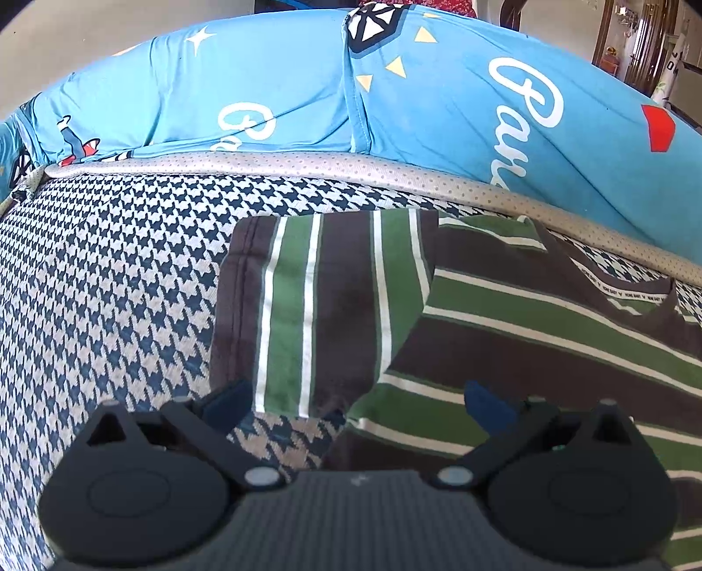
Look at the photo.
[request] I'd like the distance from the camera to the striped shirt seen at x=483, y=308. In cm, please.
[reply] Roughly 21.3 cm from the viewpoint.
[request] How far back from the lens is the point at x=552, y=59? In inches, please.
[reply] Its depth is about 8.3 in.
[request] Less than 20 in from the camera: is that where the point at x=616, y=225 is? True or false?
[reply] True.
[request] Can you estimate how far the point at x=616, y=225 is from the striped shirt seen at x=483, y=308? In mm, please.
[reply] That's roughly 235 mm.
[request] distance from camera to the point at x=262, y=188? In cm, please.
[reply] Somewhere near 30.1 cm.
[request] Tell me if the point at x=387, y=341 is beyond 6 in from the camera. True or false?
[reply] True.
